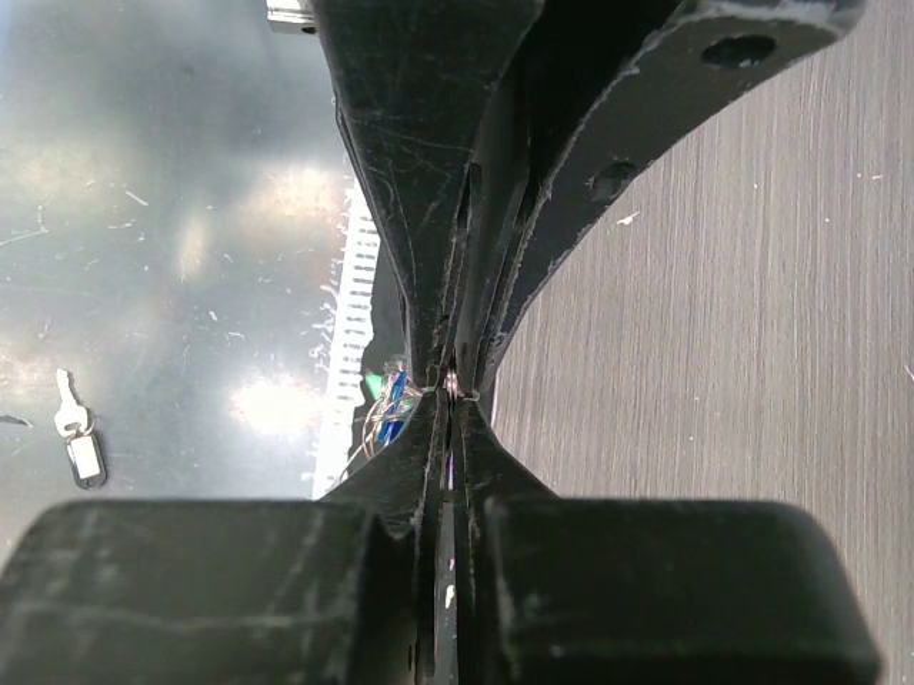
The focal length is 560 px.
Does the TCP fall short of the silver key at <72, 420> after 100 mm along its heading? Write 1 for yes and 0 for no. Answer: 1
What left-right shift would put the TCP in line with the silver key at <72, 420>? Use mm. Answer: 307 mm left, more or less.
